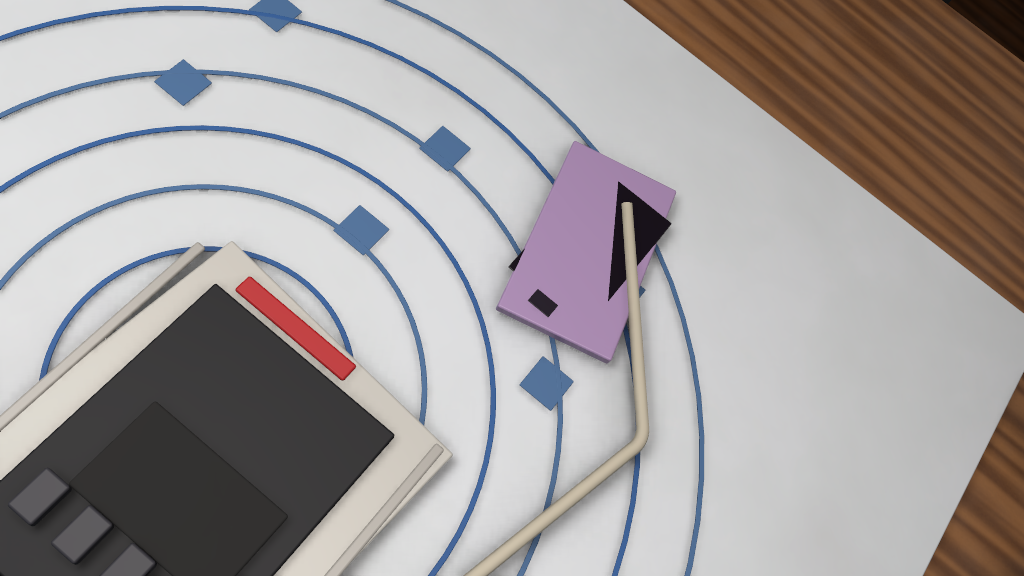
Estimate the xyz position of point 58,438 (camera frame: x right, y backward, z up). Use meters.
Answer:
(-0.284, -0.565, -0.094)

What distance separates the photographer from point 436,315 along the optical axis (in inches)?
26.36

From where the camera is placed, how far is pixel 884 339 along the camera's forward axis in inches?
29.53

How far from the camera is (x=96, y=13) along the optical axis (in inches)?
27.46

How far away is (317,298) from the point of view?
65.4cm

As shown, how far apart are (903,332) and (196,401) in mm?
560

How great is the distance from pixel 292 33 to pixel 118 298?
10.16 inches

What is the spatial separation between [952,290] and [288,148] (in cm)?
57.2

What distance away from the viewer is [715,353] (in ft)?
2.329

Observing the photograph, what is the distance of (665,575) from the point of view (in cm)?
63.5

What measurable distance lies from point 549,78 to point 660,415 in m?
0.301

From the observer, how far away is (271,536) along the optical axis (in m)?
0.572

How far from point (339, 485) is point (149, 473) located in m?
0.118

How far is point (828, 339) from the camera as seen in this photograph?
0.738 m

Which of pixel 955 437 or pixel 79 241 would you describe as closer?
pixel 79 241

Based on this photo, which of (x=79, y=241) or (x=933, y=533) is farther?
(x=933, y=533)

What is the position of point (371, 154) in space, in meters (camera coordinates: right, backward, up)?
(-0.110, -0.708, 0.105)

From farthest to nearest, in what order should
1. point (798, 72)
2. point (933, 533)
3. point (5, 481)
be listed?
point (798, 72), point (933, 533), point (5, 481)

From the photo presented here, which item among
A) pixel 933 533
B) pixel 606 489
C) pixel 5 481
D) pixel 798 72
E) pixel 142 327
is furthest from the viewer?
pixel 798 72

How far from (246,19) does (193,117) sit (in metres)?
0.101

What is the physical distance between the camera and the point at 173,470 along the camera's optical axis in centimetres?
56.9

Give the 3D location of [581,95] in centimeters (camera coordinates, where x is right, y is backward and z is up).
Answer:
(6.0, -77.5, 16.5)

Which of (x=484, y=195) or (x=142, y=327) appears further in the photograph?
(x=484, y=195)
